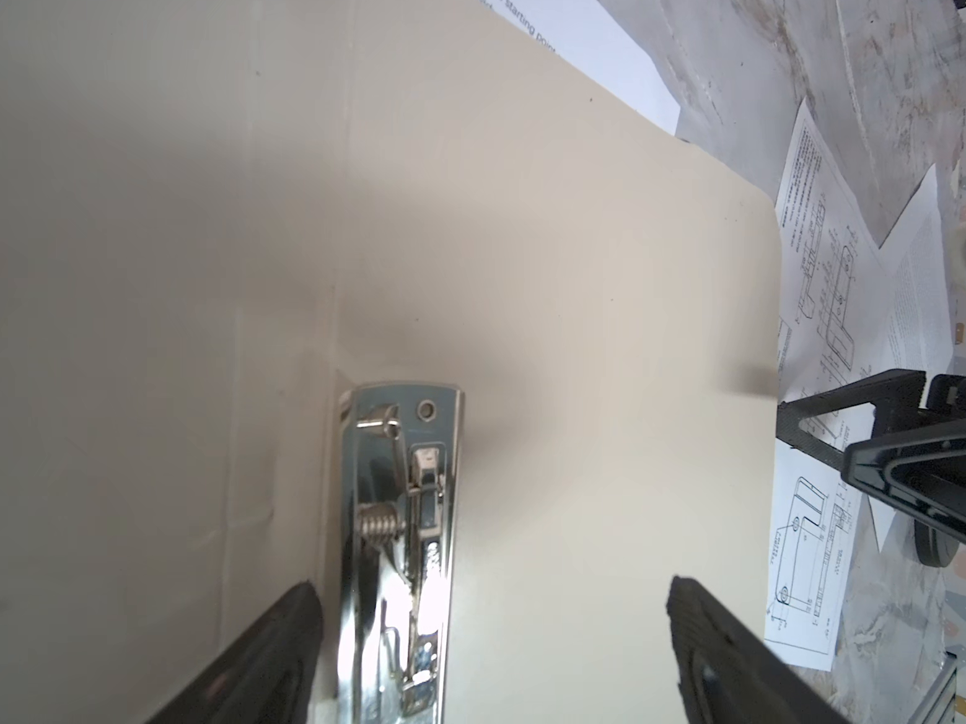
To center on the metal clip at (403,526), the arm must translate left.
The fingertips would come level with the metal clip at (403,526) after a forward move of 2.0 cm.
